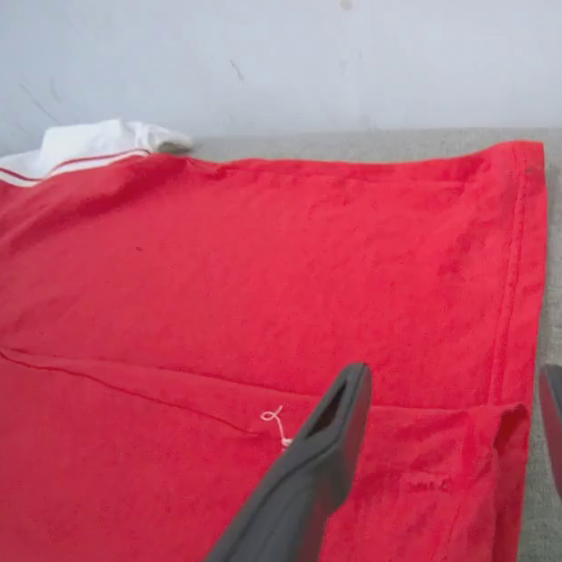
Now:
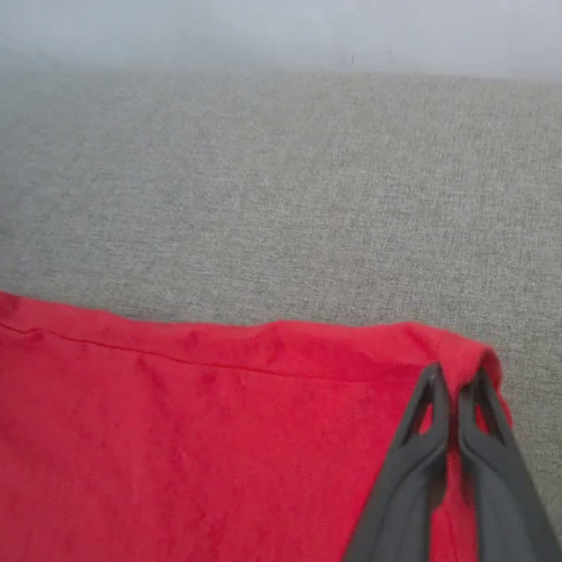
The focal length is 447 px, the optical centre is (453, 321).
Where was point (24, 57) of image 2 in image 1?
hidden
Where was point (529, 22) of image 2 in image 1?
[525, 87]
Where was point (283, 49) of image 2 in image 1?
[316, 124]
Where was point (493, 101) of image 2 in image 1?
[498, 138]
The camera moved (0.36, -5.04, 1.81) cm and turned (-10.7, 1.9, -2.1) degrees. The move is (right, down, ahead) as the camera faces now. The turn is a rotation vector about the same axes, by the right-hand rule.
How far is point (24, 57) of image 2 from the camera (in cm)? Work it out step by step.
Same point in image 1: hidden, so can't triangulate
Depth by eye ≈ 43.7 cm
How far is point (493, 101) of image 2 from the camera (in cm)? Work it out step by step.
Same point in image 1: (498, 138)
Lens distortion: small
Without the rotation = (498, 138) rotated by (10.7, -1.9, 2.1) degrees = (496, 34)
Shift in y = 34 − 101 = -67 px
Pixels from centre = 34 − 321 = -287 px
Depth = (focal length × move down − pixels from centre × move ahead) ÷ shift = (447 × (-5.04) − (-287) × 1.81) ÷ (-67) = (-2252.88 − (-519.47)) ÷ (-67) = -1733.41 ÷ (-67) = 25.9 cm
